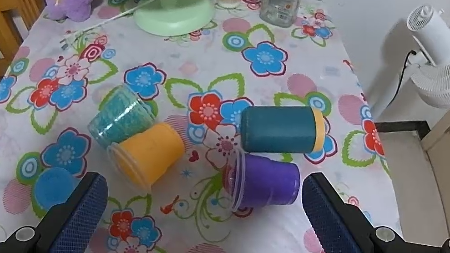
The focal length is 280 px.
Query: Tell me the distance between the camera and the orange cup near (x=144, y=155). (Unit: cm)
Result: 31.7
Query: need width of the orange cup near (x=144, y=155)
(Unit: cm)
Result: 6.0
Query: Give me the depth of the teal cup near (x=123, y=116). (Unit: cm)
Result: 35.6
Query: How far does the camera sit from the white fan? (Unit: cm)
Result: 53.5
